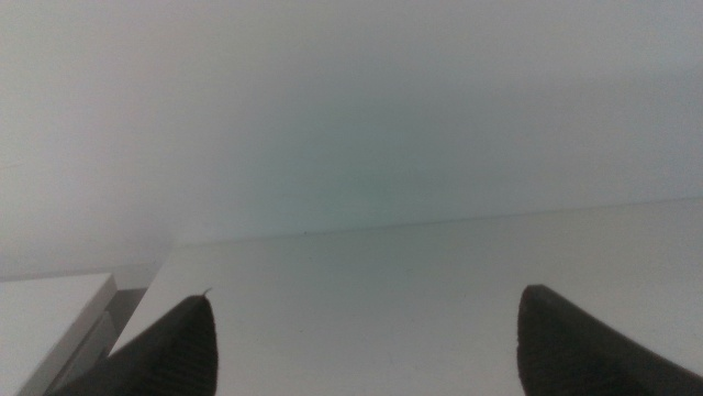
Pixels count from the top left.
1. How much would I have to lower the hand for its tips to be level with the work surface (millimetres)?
212 mm
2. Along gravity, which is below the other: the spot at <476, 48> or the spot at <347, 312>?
the spot at <347, 312>
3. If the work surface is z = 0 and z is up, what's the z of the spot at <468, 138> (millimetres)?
108 mm
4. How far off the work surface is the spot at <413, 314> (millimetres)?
0 mm
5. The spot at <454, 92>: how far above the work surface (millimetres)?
169 mm
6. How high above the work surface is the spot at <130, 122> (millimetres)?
170 mm
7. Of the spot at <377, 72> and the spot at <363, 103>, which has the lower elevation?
the spot at <363, 103>
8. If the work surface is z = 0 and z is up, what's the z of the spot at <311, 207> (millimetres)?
35 mm
